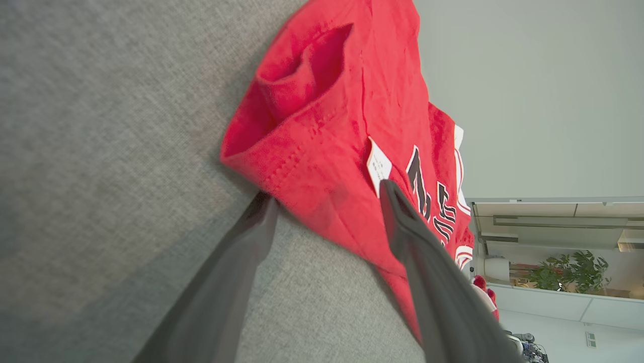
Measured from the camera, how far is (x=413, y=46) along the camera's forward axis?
0.222m

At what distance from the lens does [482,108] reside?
0.632 metres

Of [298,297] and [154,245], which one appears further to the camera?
[298,297]

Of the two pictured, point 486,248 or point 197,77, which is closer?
point 197,77

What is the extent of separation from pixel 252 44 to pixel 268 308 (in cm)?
10.9

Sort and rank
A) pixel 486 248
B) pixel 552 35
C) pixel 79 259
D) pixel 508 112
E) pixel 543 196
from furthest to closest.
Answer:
1. pixel 486 248
2. pixel 543 196
3. pixel 508 112
4. pixel 552 35
5. pixel 79 259

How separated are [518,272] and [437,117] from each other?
4523 millimetres

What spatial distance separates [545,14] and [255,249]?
27.28 inches

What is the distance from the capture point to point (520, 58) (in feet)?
1.727

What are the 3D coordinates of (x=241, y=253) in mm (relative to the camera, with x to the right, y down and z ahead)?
(-23, 23, 70)

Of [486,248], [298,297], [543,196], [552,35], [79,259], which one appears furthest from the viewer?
[486,248]

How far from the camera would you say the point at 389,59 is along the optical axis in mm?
185

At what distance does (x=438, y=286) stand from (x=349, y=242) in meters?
0.070

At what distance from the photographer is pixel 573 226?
2.918 metres

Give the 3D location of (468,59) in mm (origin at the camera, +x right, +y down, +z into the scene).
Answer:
(346, -269, 567)

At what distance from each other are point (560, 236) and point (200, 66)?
14.603 feet

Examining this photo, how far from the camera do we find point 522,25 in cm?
48.6

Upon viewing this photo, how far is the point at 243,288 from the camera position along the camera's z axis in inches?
2.67

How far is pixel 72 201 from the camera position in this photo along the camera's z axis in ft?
0.197

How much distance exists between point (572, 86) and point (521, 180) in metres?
0.308

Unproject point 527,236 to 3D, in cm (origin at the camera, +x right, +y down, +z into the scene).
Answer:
(284.2, 86.6, 330.1)

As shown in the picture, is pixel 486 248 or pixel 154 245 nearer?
pixel 154 245

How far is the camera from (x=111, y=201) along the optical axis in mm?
66
